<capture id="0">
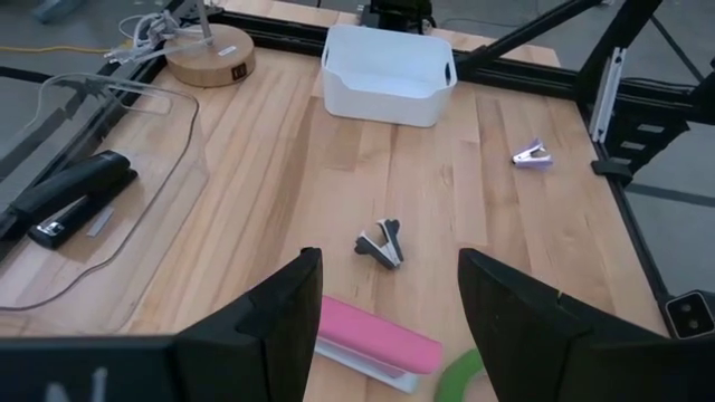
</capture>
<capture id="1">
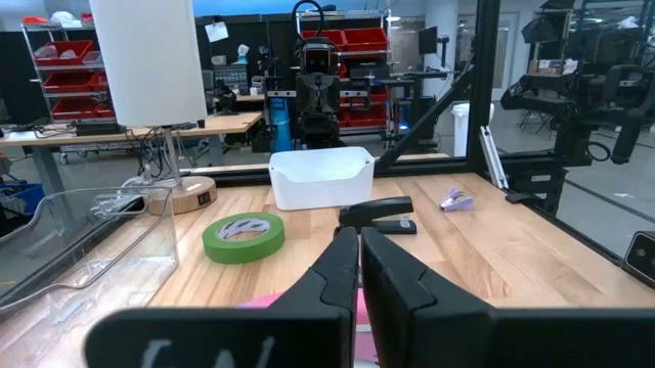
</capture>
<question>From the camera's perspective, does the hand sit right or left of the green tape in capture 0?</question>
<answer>left</answer>
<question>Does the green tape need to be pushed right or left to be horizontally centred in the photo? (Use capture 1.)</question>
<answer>right</answer>
